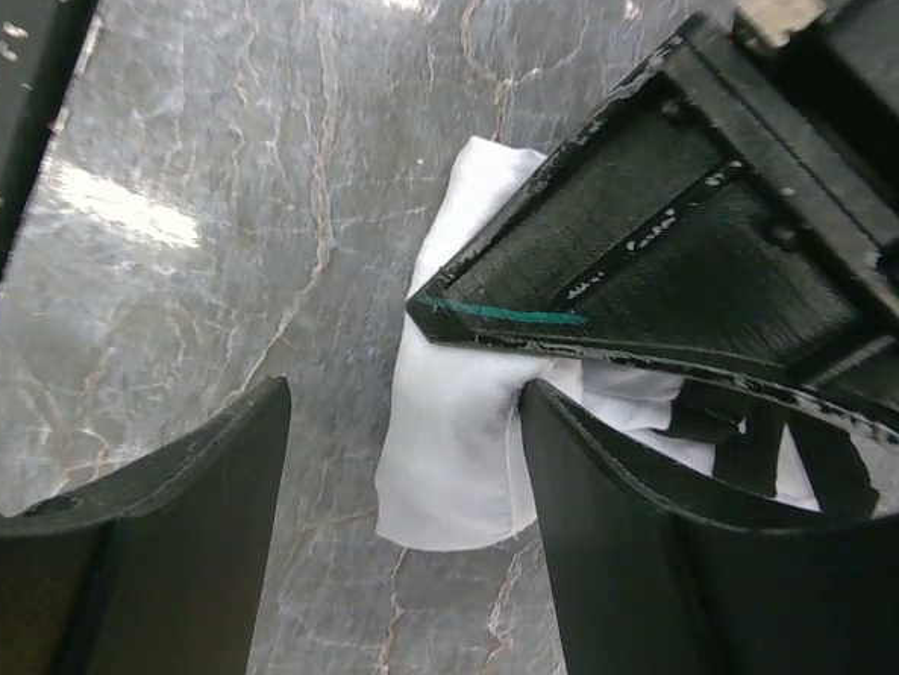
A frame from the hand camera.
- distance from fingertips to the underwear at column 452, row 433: 0.015 m
